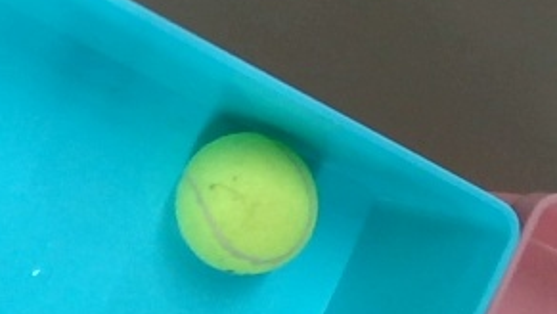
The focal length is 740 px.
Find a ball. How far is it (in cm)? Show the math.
Location: (244, 200)
Edges: (175, 203), (316, 203)
Apparent size = 316 - 175 = 141 px
True size ~ 6.4 cm
Distance from the camera = focal length * true size / apparent size = 740 * 6.4 / 141 = 33.6 cm
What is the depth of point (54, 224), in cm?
36.4
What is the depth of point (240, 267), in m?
0.336
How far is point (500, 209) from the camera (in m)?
0.309
